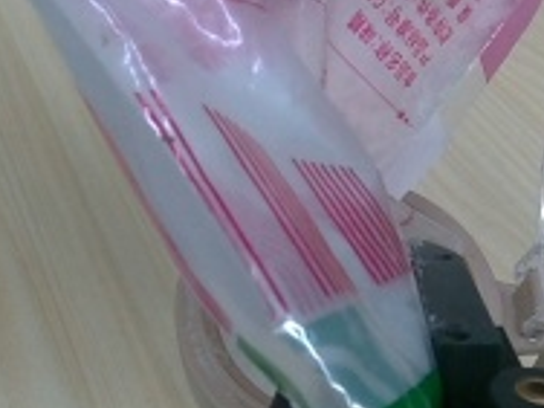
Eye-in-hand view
### Need depth of the point at (438, 400) from the camera. I need it in metres.
0.078

### Nearer to camera: the point at (447, 313), or the point at (99, 397)?
point at (447, 313)

### Need the closer of the point at (452, 342) and the point at (151, 397) to the camera.
point at (452, 342)

### Which of the two, the point at (487, 366) or the point at (539, 302), is further from the camera?
point at (539, 302)

### How far is the point at (487, 366) away from the point at (438, 400)? I need it in metres.
0.008

### What distance separates the point at (447, 313) from the point at (151, 397)? I need it in metres.
0.166

